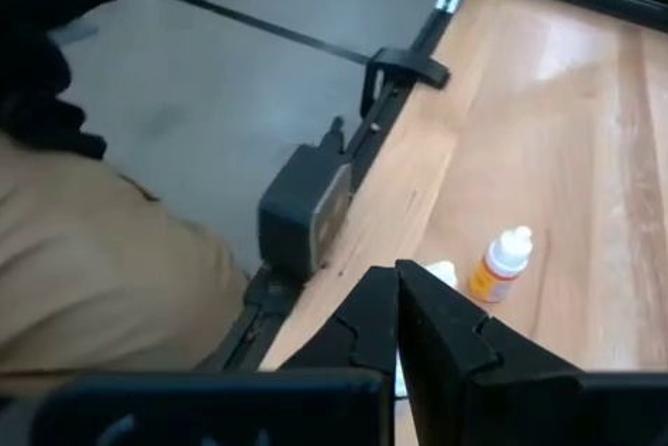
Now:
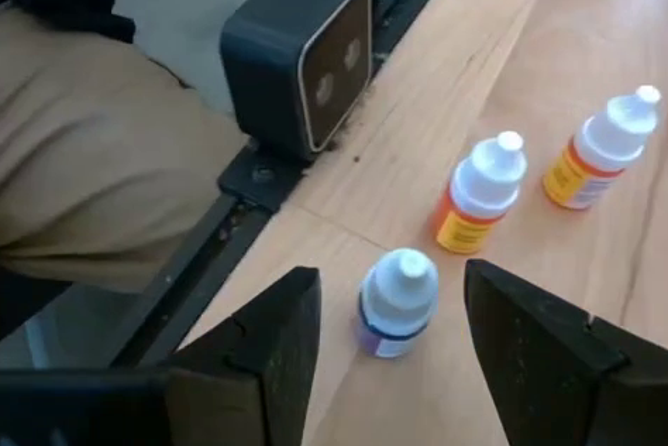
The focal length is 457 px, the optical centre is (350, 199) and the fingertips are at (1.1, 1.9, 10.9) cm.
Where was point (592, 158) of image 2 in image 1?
[497, 270]
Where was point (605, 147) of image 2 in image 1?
[504, 263]
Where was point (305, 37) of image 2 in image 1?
[314, 205]
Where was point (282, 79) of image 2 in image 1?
[301, 231]
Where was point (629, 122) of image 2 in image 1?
[514, 249]
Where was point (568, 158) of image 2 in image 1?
[483, 269]
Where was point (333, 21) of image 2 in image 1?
[330, 193]
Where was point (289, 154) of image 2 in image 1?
[293, 273]
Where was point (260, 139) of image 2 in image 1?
[273, 263]
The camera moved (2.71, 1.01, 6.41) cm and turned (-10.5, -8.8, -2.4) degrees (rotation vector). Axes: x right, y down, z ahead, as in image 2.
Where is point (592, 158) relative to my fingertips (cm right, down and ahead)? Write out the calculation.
Match in image 1: (497, 270)
Lens distortion: small
With the camera's turn undone = (497, 270) rotated by (10.5, 8.8, 2.4) degrees = (575, 195)
Disparity in y = 195 - 158 = 37 px
Pixels from centre = 195 - 199 = -4 px
Depth = (focal length * move down - pixels from centre * move ahead) / disparity = (457 * 1.01 - (-4) * 6.41) / 37 = (461.57 - (-25.64)) / 37 = 487.21 / 37 = 13.2 cm
Right of the camera = (x - centre x) * depth / focal length = (592 - 350) * 13.2 / 457 = 7.0 cm
Down from the camera = (y - centre y) * depth / focal length = (158 - 199) * 13.2 / 457 = -1.2 cm
From the fingertips = (right, down, depth) - fingertips = (7.0, -1.2, 13.2) - (1.1, 1.9, 10.9) = (5.9, -3.1, 2.3) cm
Would closing now pinch that exact spot? no
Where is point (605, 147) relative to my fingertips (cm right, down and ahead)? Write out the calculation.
Match in image 1: (504, 263)
Lens distortion: small
With the camera's turn undone = (504, 263) rotated by (10.5, 8.8, 2.4) degrees = (584, 188)
Disparity in y = 188 - 147 = 41 px
Pixels from centre = 188 - 199 = -11 px
Depth = (focal length * move down - pixels from centre * move ahead) / disparity = (457 * 1.01 - (-11) * 6.41) / 41 = (461.57 - (-70.51)) / 41 = 532.08 / 41 = 13.0 cm
Right of the camera = (x - centre x) * depth / focal length = (605 - 350) * 13.0 / 457 = 7.3 cm
Down from the camera = (y - centre y) * depth / focal length = (147 - 199) * 13.0 / 457 = -1.5 cm
From the fingertips = (right, down, depth) - fingertips = (7.3, -1.5, 13.0) - (1.1, 1.9, 10.9) = (6.2, -3.4, 2.1) cm
Would closing now pinch that exact spot? no
